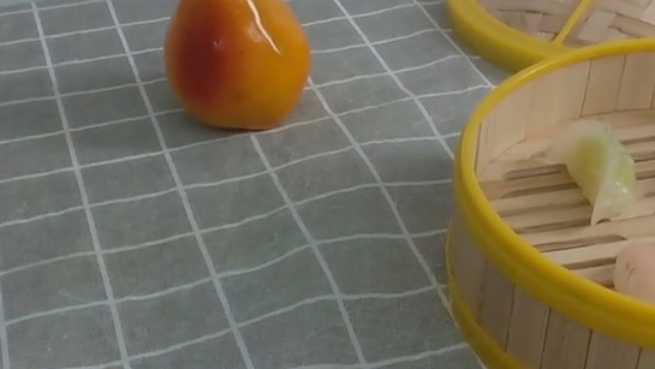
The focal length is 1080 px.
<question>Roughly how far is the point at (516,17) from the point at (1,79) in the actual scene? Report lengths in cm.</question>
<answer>31.4cm</answer>
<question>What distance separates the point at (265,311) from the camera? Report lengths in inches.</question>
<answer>18.7in</answer>
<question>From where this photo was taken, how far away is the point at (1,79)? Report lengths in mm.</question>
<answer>658mm</answer>
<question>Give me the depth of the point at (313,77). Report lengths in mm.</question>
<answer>656mm</answer>
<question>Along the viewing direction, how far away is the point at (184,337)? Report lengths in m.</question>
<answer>0.463m</answer>
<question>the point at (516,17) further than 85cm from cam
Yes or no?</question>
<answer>no</answer>
